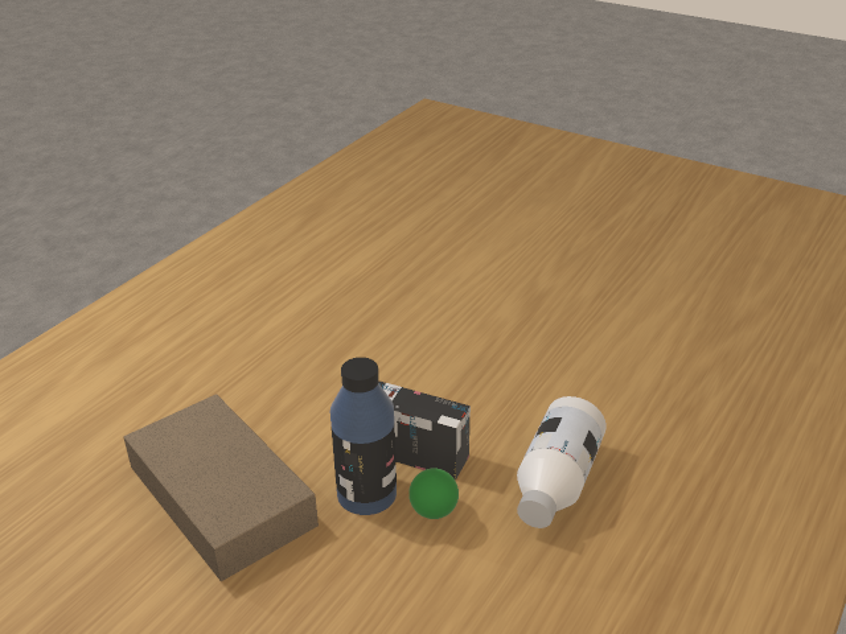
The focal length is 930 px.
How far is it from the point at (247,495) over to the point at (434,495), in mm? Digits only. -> 154
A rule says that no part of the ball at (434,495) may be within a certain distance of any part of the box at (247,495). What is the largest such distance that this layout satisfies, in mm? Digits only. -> 79
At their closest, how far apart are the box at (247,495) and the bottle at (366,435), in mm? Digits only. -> 29
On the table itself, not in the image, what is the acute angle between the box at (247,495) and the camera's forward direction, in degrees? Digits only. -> 39
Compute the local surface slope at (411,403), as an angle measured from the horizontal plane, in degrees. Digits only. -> 0
